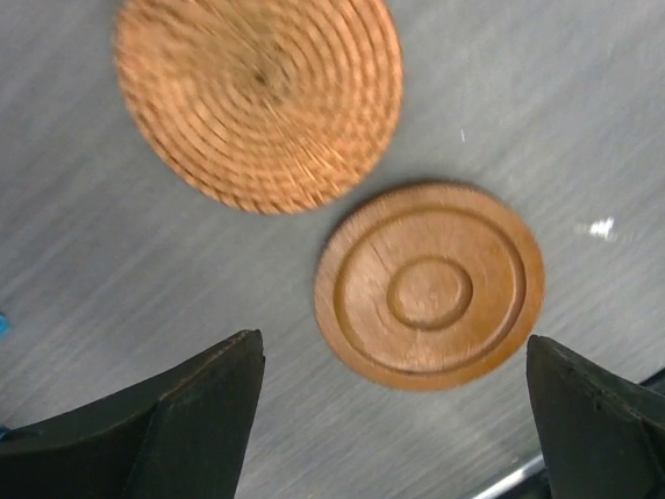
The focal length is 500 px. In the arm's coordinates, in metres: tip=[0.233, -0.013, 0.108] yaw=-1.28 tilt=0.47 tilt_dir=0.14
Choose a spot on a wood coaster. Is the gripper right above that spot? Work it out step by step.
Wood coaster: at (431, 276)
Where the gripper would land: (382, 248)
Gap right in the picture: about 0.022 m
Gap up in the picture: about -0.016 m
Picture right, in the arm's axes = (cos(yaw), sin(yaw)) = (cos(-1.28), sin(-1.28)) = (0.287, -0.958)
Picture up, in the arm's axes = (-sin(yaw), cos(yaw)) = (0.958, 0.287)
Move = gap right * picture right + gap up * picture up = 0.022 * (0.287, -0.958) + (-0.016) * (0.958, 0.287) = (-0.009, -0.026) m
Goal = tip + move = (0.233, -0.013) + (-0.009, -0.026) = (0.224, -0.039) m
Distance to move = sqrt((-0.009)^2 + (-0.026)^2) = 0.028 m
Lined up (within 0.02 m)? 0.028 >= 0.02, so no
